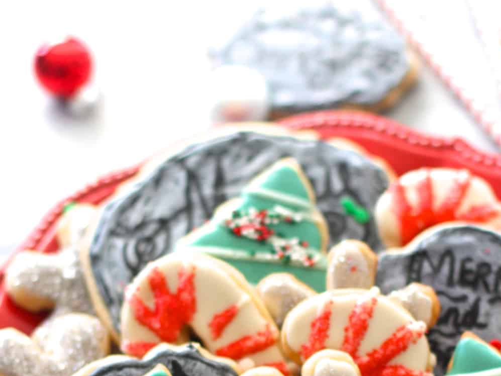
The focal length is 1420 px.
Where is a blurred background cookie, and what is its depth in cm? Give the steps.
Position in the image: (322, 59)
Edges: (215, 49), (416, 69)
Size in the image = sqrt((416 - 215)^2 + (69 - 49)^2) = 202 px
Physical size: about 9.7 cm
Depth = focal length * physical size / size in the image = 1420 * 9.7 / 202 = 68.2 cm
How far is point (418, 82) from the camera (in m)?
0.69
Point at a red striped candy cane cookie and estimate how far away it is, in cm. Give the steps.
Position in the image: (199, 310)
Edges: (126, 290), (278, 334)
Size in the image = sqrt((278 - 126)^2 + (334 - 290)^2) = 158 px
Physical size: about 5.7 cm
Depth = focal length * physical size / size in the image = 1420 * 5.7 / 158 = 51.2 cm
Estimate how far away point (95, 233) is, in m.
0.55
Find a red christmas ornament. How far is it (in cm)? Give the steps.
Position in the image: (63, 67)
Edges: (43, 86), (85, 45)
Size in the image = sqrt((85 - 43)^2 + (86 - 45)^2) = 59 px
Physical size: about 2.8 cm
Depth = focal length * physical size / size in the image = 1420 * 2.8 / 59 = 67.4 cm
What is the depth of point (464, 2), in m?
0.74
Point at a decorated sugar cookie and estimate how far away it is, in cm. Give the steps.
Position in the image: (207, 189)
Edges: (83, 250), (379, 159)
Size in the image = sqrt((379 - 83)^2 + (250 - 159)^2) = 310 px
Physical size: about 12.2 cm
Depth = focal length * physical size / size in the image = 1420 * 12.2 / 310 = 55.9 cm
